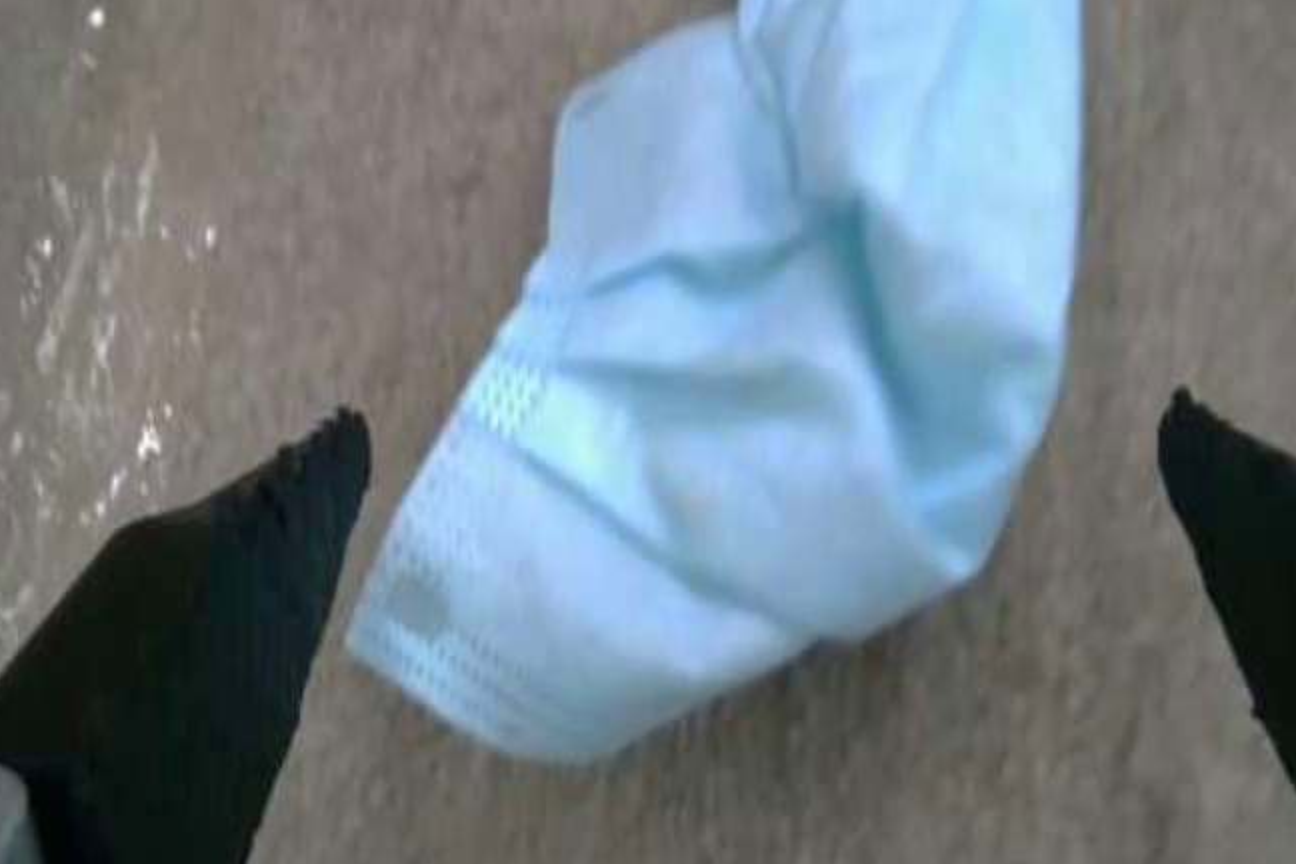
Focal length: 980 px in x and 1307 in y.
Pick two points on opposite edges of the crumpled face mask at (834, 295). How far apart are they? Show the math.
Actual size ~ 8.0 cm
Edge pixels: (552, 178), (1058, 388)
Apparent size = sqrt((1058 - 552)**2 + (388 - 178)**2) = 548 px
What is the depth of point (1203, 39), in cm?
15.2
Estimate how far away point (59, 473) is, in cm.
17.6
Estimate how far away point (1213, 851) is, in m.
0.131
